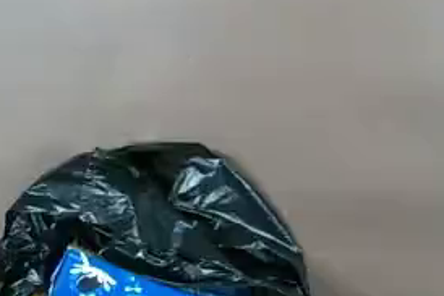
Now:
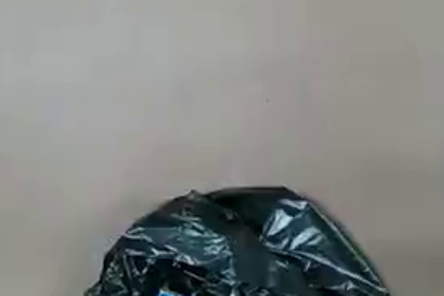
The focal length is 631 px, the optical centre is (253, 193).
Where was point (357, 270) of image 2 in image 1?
[269, 230]
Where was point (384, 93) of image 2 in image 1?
[303, 51]
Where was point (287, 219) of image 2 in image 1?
[199, 177]
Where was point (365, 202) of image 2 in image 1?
[280, 162]
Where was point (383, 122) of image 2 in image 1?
[301, 81]
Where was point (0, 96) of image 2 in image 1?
out of view
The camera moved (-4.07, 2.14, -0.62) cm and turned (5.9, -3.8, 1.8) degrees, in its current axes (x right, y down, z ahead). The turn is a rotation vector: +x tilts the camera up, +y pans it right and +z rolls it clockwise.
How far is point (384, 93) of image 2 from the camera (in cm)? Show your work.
Same point in image 1: (303, 51)
Lens distortion: small
Corrected for the turn = (303, 51) rotated by (-5.9, 3.8, -1.8) degrees = (341, 115)
Disparity in x = 341 − 384 = -43 px
Pixels from centre = 341 − 253 = 88 px
Depth = (focal length × move right − pixels from centre × move ahead) ÷ disparity = (631 × (-4.07) − 88 × (-0.62)) ÷ (-43) = (-2568.17 − (-54.56)) ÷ (-43) = -2513.61 ÷ (-43) = 58.5 cm
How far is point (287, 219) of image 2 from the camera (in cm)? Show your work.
Same point in image 1: (199, 177)
Lens distortion: small
Corrected for the turn = (199, 177) rotated by (-5.9, 3.8, -1.8) degrees = (241, 243)
Disparity in x = 241 − 287 = -46 px
Pixels from centre = 241 − 253 = -12 px
Depth = (focal length × move right − pixels from centre × move ahead) ÷ disparity = (631 × (-4.07) − (-12) × (-0.62)) ÷ (-46) = (-2568.17 − 7.44) ÷ (-46) = -2575.61 ÷ (-46) = 56.0 cm
